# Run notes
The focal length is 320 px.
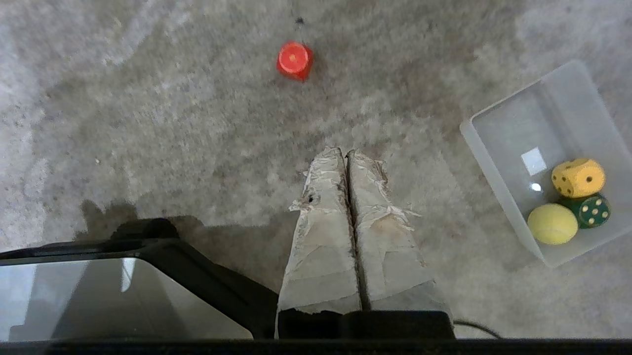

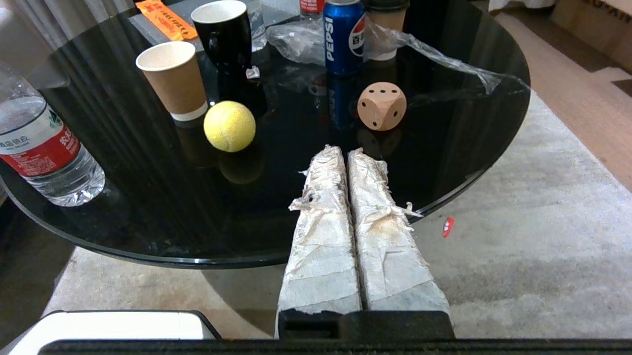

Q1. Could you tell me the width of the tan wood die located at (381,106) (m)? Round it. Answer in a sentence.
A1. The tan wood die located at (381,106) is approximately 0.07 m in width.

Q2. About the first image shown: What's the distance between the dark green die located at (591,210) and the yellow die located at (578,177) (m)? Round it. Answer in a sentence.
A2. The dark green die located at (591,210) and the yellow die located at (578,177) are 0.06 m apart.

